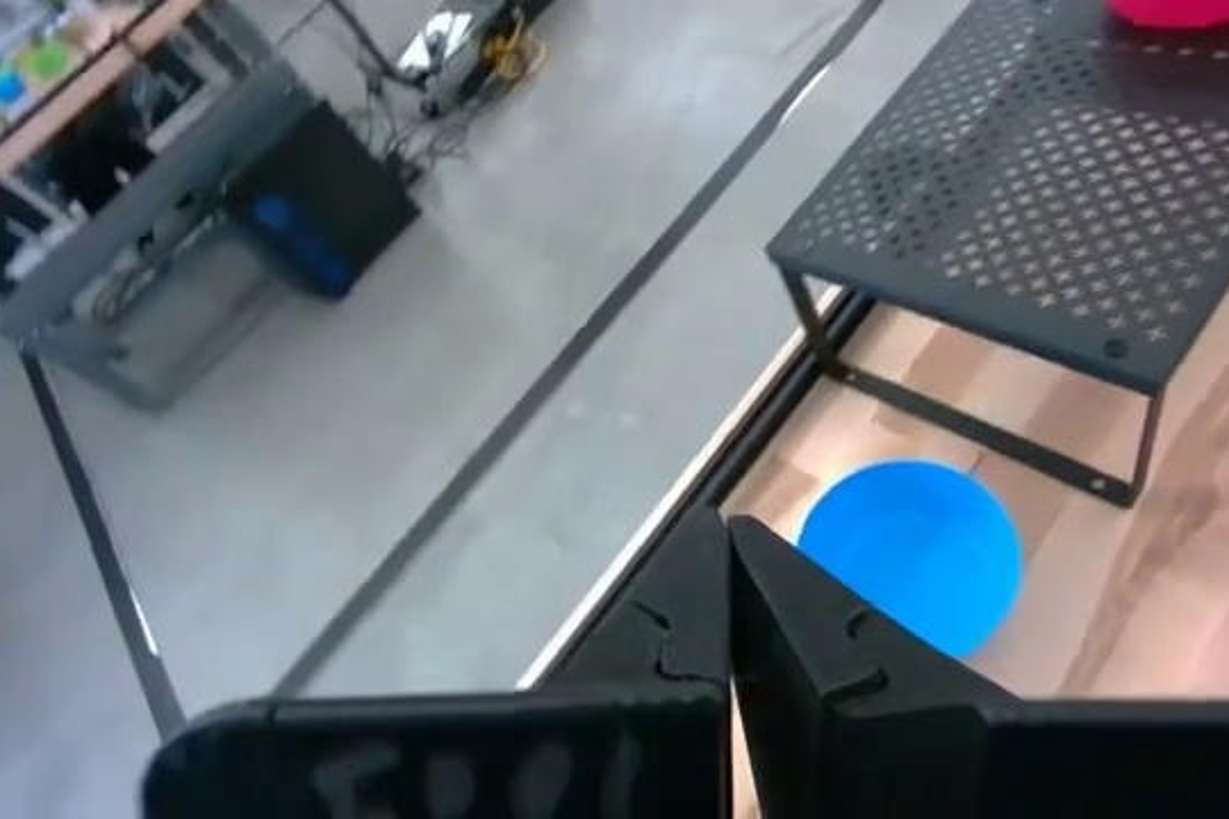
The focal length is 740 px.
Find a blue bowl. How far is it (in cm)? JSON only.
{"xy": [911, 535], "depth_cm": 44.6}
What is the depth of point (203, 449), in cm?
233.6
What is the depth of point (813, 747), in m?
0.065
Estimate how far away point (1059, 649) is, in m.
0.386
